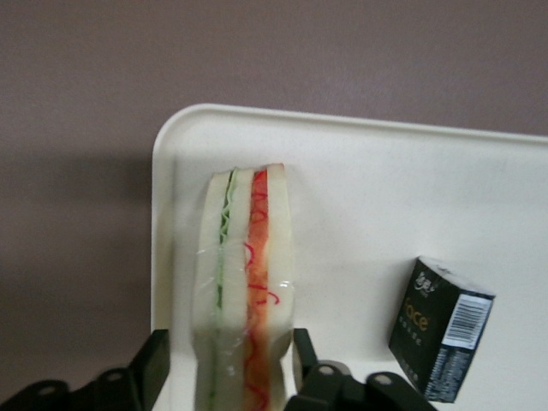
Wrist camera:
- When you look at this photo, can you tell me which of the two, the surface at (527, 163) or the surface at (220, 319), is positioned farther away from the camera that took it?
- the surface at (527, 163)
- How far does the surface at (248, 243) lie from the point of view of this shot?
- around 154 mm
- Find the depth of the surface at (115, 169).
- around 214 mm
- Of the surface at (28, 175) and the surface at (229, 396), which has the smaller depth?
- the surface at (229, 396)
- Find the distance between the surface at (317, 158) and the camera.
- around 221 mm
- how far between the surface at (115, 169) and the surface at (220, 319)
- around 132 mm
